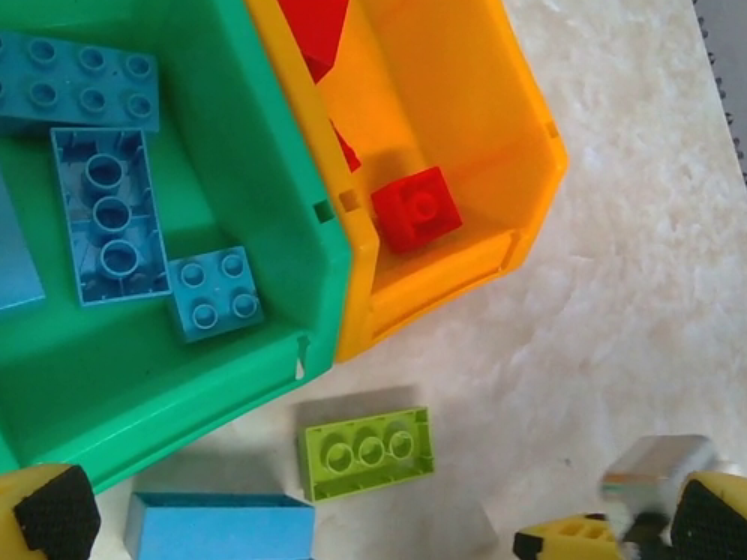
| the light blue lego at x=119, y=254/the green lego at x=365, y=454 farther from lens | The green lego. |
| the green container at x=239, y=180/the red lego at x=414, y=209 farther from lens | The red lego. |
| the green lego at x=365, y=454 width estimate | 3.1 centimetres. |
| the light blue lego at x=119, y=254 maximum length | 6.4 centimetres. |
